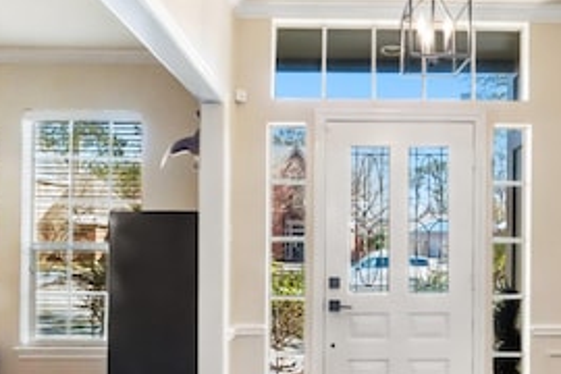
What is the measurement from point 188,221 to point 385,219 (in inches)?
48.5

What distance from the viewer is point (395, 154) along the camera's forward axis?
3.46 meters

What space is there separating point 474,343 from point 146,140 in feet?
9.54

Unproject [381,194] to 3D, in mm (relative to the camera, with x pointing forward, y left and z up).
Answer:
(3451, -668, -58)

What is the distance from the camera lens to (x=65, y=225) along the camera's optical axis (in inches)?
182

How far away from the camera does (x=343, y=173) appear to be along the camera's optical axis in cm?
347

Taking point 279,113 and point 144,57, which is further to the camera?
point 144,57

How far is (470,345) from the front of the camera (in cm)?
330

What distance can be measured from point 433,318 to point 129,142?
9.11 feet

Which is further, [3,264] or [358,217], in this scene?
[3,264]

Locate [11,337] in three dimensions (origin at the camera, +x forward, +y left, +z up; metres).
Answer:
(4.47, 2.06, -1.20)

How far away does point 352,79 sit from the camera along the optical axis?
359cm

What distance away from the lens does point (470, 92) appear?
350 centimetres

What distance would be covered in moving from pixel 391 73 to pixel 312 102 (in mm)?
557

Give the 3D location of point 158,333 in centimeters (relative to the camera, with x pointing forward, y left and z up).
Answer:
(336, 72, -91)

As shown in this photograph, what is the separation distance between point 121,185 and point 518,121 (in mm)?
3067

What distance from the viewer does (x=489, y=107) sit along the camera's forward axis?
3.45 m

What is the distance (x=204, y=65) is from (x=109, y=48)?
2.01 metres

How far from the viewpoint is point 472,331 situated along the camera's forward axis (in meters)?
3.31

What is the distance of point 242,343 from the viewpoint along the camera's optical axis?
11.3 ft

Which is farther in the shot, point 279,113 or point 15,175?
point 15,175
